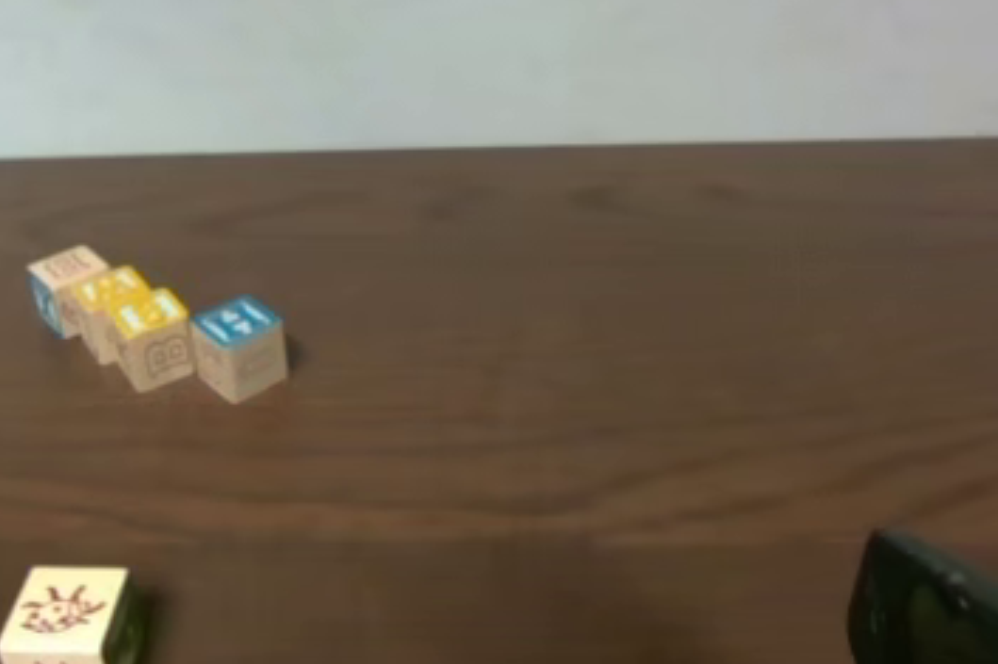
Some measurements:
lateral correction for the lettered block @ (238, 334): left
fingertips to the lettered block @ (238, 334) along approach axis (centimetres): 26.3
